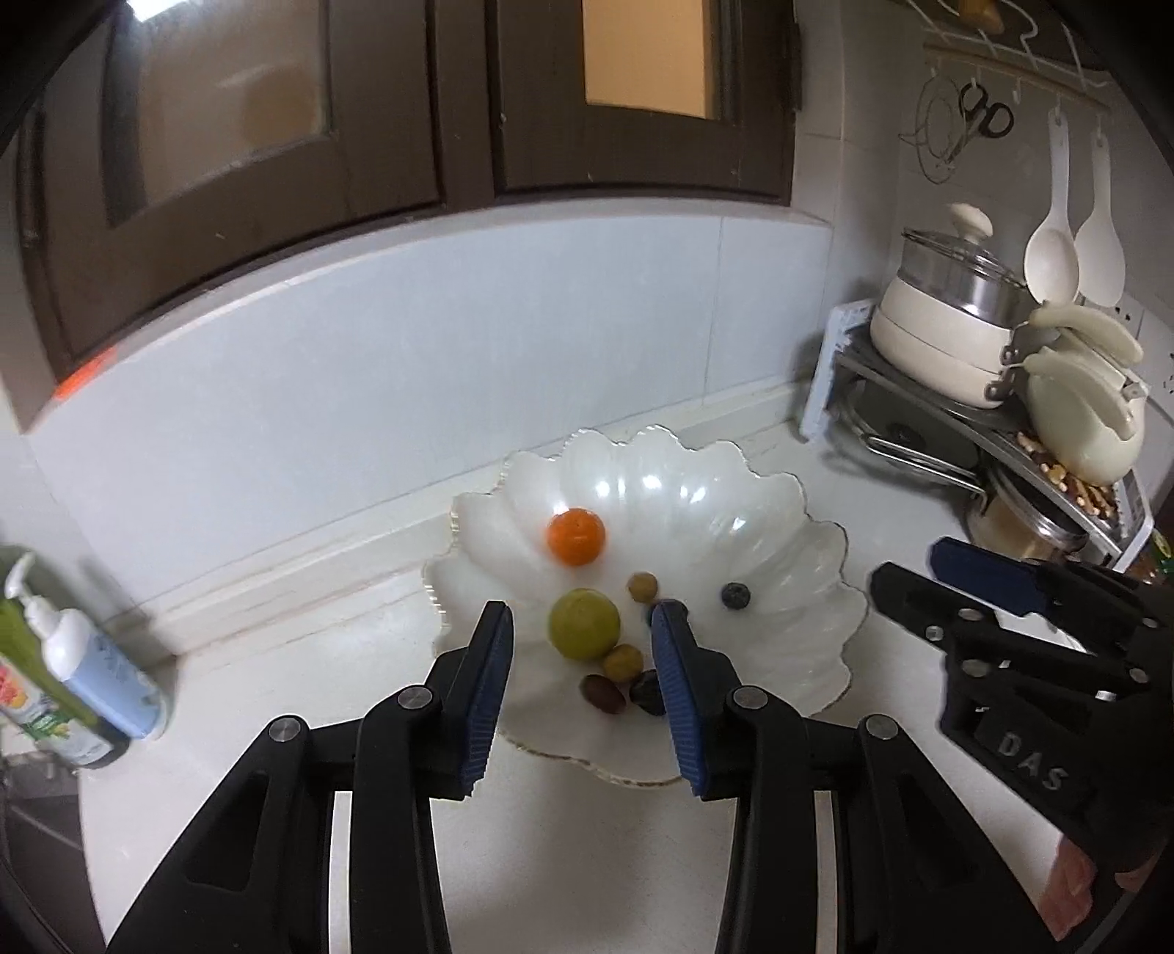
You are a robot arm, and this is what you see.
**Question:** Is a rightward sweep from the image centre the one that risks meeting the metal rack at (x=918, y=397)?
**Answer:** yes

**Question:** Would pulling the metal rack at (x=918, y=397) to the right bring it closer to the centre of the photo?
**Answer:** no

